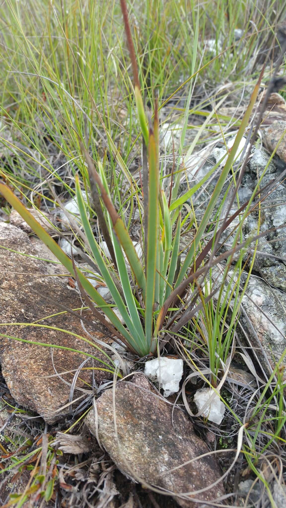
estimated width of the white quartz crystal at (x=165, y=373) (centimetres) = 3.4
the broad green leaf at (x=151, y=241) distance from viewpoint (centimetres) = 32.4
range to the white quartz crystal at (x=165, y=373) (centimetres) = 40.9
